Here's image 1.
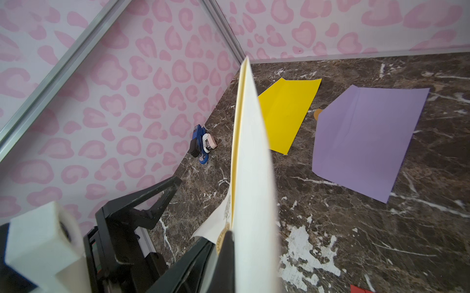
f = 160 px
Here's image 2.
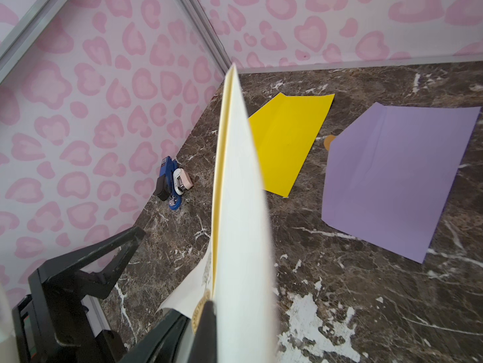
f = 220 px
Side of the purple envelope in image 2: right.
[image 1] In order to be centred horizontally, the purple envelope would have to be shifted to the left.
